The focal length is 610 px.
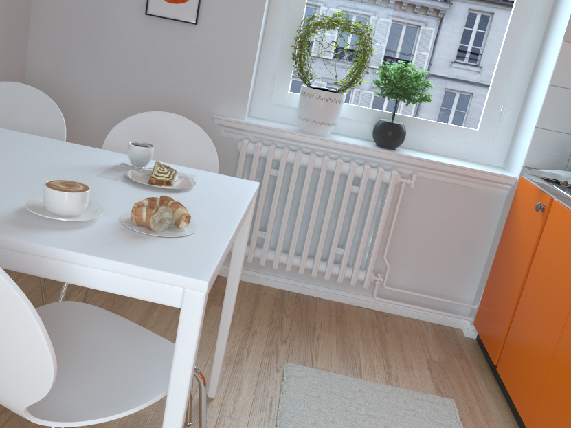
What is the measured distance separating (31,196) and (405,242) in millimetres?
2029

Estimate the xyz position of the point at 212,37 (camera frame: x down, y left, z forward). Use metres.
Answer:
(-0.82, 0.34, 2.81)

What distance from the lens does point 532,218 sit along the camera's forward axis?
2.54 meters

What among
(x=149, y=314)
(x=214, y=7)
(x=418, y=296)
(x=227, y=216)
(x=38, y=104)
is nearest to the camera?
(x=227, y=216)

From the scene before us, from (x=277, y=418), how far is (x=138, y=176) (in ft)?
3.10

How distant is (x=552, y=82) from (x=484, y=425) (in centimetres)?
146

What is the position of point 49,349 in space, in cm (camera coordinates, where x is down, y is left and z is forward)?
(21, 36, 92)

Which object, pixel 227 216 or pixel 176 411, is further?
pixel 227 216

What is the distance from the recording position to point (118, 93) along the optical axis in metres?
2.91

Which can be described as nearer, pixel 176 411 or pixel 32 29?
pixel 176 411

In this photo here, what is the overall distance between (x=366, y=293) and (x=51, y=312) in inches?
74.9

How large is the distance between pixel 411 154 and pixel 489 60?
1.93 feet

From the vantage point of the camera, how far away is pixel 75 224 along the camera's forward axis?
1.23m

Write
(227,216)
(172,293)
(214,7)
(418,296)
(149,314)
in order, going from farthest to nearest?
(418,296)
(214,7)
(149,314)
(227,216)
(172,293)

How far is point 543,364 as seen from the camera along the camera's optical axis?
216 cm

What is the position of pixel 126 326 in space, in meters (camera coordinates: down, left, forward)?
(0.28, 0.40, 1.51)

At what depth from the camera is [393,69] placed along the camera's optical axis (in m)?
2.85

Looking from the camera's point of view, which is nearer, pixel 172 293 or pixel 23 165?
pixel 172 293

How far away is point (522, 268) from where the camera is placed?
8.30ft

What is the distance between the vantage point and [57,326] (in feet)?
4.71

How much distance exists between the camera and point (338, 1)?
9.48 feet

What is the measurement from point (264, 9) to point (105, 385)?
200 centimetres

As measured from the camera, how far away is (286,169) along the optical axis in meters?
2.95
